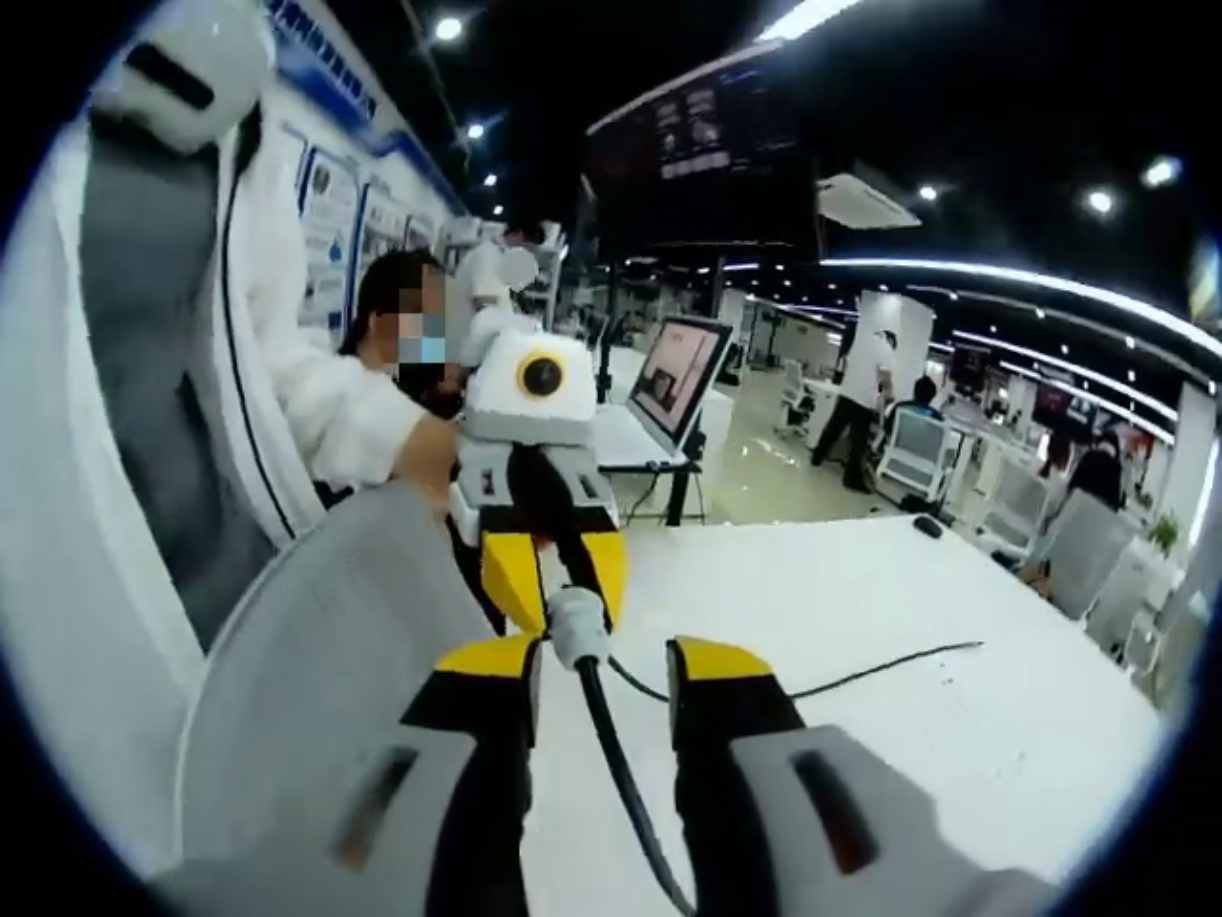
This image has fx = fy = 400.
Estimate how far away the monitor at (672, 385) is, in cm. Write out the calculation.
Physical size ~ 23.7 cm
Endpoints: (651, 430), (703, 320)
Size in pixels = sqrt((703 - 651)**2 + (430 - 320)**2) = 122 px
Depth = focal length * physical size / size in pixels = 400 * 23.7 / 122 = 77.7 cm
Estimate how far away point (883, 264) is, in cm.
368.2
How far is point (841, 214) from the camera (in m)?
2.64
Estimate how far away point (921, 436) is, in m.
2.07
